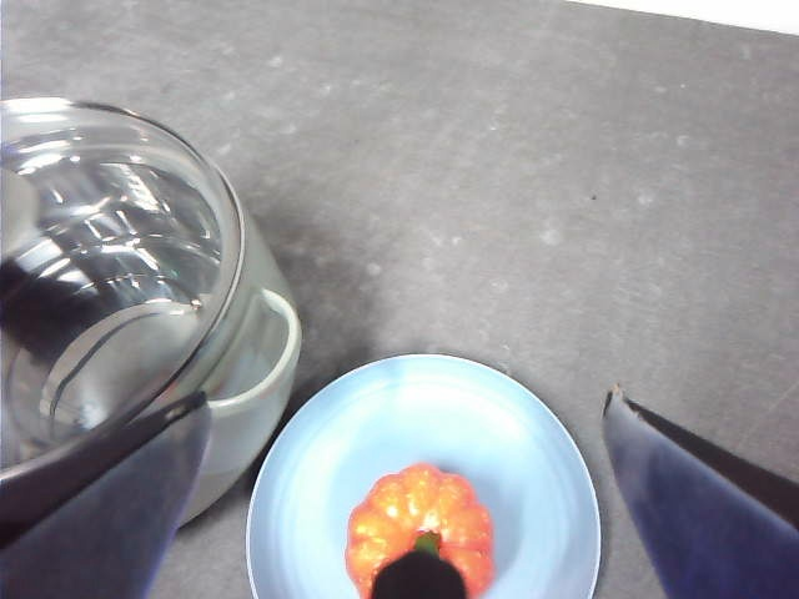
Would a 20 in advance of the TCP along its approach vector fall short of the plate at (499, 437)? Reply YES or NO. NO.
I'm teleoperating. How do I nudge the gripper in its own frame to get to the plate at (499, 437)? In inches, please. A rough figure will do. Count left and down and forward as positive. [-2, 6, 7]
